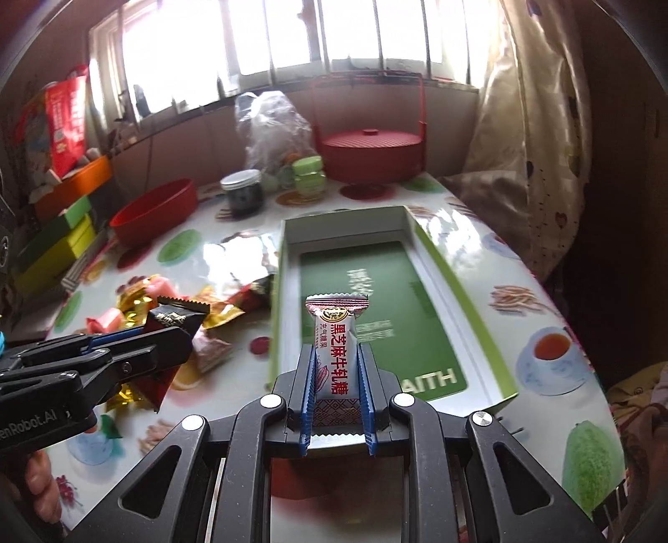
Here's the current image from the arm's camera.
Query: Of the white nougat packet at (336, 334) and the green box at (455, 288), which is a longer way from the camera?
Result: the green box
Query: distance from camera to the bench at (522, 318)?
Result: 19.0 cm
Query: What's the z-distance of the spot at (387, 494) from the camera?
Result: 11.5 cm
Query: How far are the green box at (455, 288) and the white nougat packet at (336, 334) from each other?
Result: 13.0 cm
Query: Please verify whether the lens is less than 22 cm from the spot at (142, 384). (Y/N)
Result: Y
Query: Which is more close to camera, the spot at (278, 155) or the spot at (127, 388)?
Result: the spot at (127, 388)
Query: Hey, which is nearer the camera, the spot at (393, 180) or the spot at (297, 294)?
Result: the spot at (297, 294)
